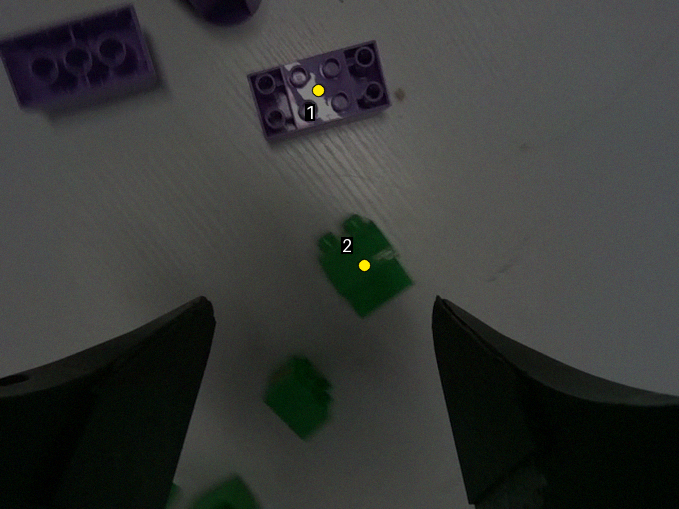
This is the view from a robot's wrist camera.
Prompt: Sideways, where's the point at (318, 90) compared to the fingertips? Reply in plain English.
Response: The off-center distance of the point at (318, 90) from the gripper centerline is 0.4 centimetres left.

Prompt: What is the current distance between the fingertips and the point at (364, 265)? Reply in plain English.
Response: Measured from the fingertips, the point at (364, 265) is 4.3 centimetres away.

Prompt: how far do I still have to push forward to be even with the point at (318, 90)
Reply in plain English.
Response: Counting only the direction the gripper points, the point at (318, 90) is ahead of the jaw tips by 10.5 centimetres.

